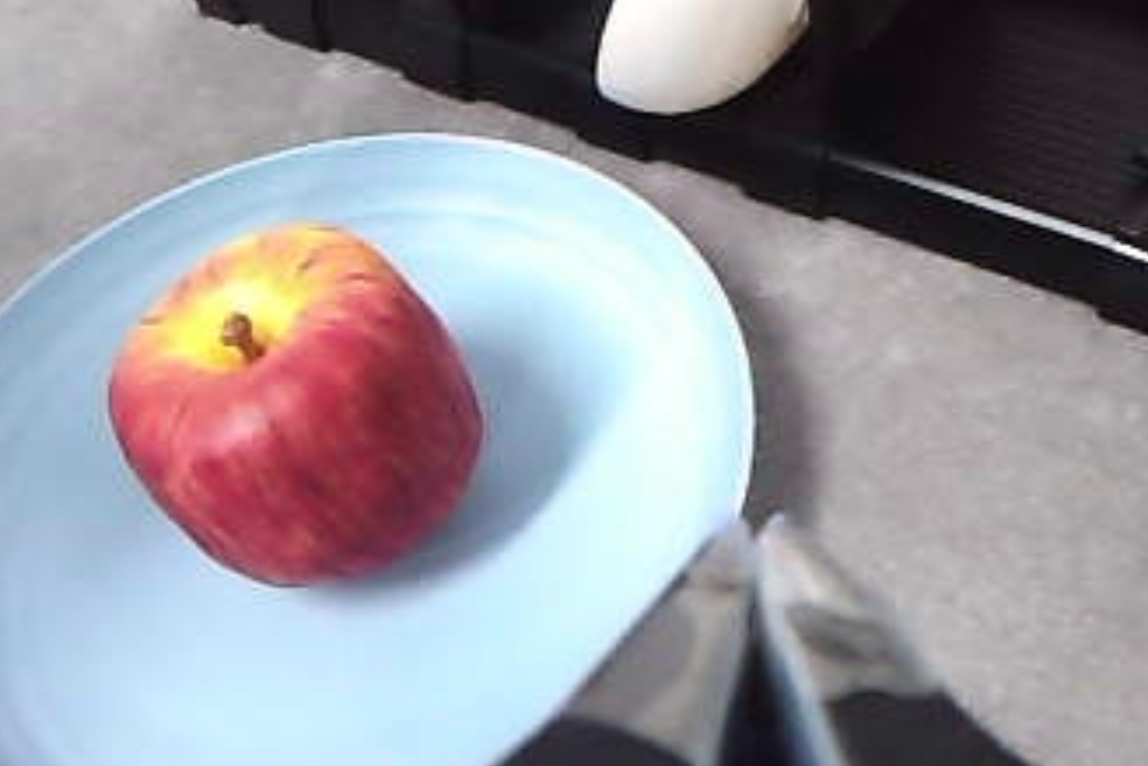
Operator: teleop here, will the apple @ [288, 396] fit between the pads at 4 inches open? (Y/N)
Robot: Y
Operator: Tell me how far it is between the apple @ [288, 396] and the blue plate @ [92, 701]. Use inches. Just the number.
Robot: 3.6
